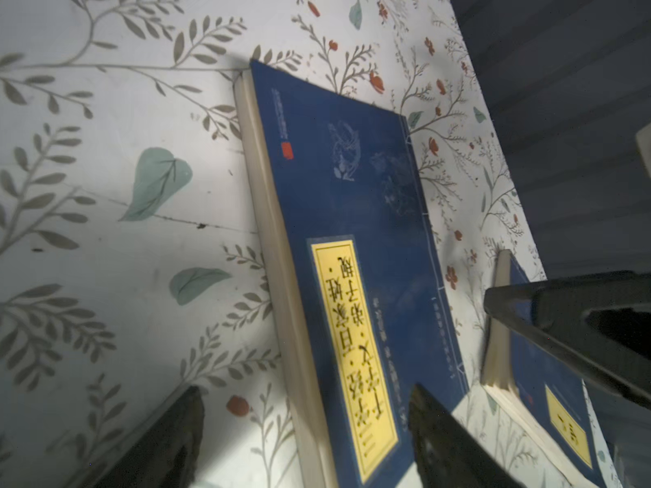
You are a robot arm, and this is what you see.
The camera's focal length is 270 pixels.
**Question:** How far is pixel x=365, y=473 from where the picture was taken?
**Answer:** Roughly 0.113 metres.

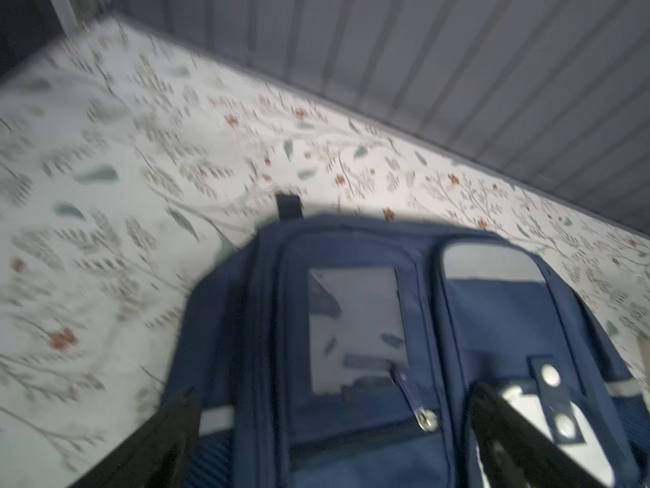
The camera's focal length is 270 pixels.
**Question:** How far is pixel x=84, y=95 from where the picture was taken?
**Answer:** Roughly 0.285 metres.

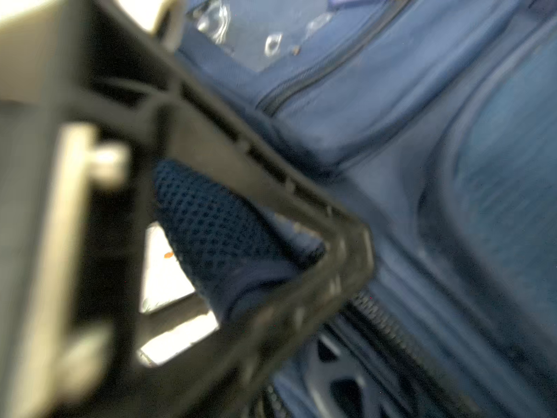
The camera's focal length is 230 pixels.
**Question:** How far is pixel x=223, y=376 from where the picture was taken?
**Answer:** Roughly 0.043 metres.

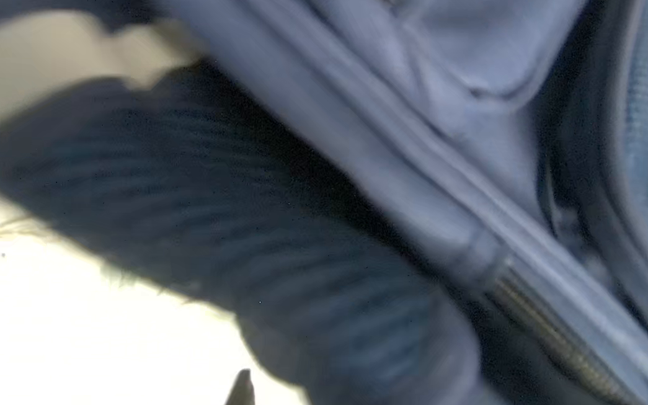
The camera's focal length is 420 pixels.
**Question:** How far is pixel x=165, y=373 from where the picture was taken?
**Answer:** Roughly 0.152 metres.

